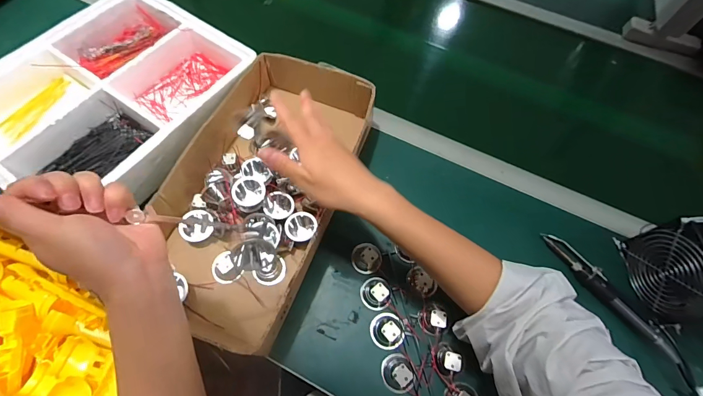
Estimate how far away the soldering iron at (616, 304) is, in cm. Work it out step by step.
Edge pixels: (548, 234), (677, 364)
Real size parallel to the image plane ~ 25.9 cm
Size in pixels = sqrt((677 - 548)**2 + (364 - 234)**2) = 183 px
Focal length ~ 340 px
Distance = focal length * real size / size in pixels = 340 * 25.9 / 183 = 48.1 cm
